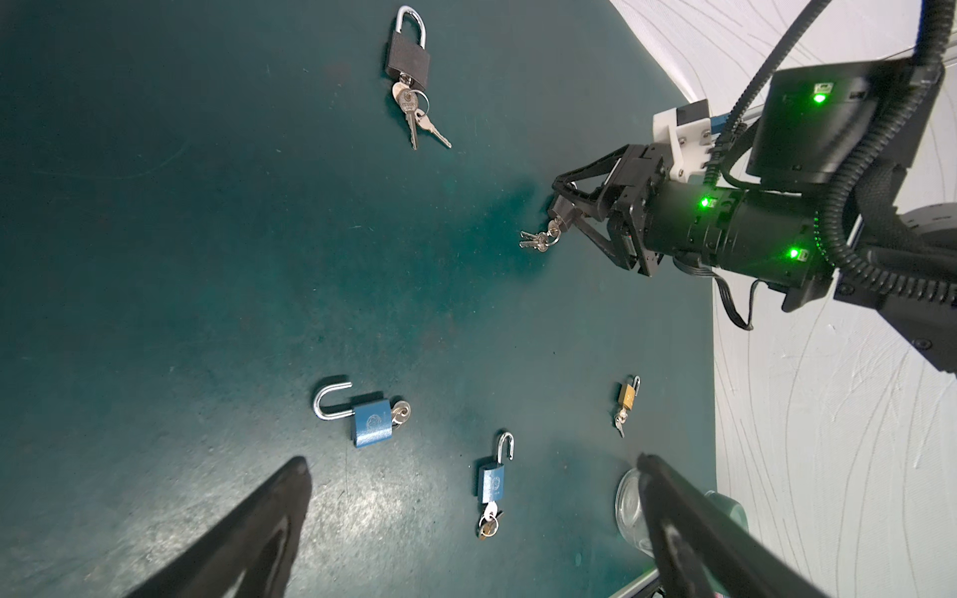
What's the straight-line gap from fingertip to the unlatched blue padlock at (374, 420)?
From the end effector fingertips to the unlatched blue padlock at (374, 420) it is 5.7 inches.

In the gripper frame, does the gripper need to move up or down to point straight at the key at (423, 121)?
In the gripper frame, pointing straight at the key at (423, 121) requires the gripper to move up.

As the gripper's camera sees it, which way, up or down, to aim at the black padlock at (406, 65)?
In my own camera frame, to point at the black padlock at (406, 65) I have to go up.

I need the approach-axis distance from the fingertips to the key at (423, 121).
The forward distance from the fingertips along the tool axis to the key at (423, 121) is 9.1 inches.

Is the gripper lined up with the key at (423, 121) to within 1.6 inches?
No

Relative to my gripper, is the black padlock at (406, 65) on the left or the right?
Horizontally, the black padlock at (406, 65) is offset from the gripper to the left.

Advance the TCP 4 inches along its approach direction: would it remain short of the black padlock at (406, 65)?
Yes

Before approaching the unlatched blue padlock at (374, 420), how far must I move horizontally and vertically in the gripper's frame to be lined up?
Aligning the claw with the unlatched blue padlock at (374, 420) in the gripper's own frame takes 2.4 inches to the left and 3.3 inches down.

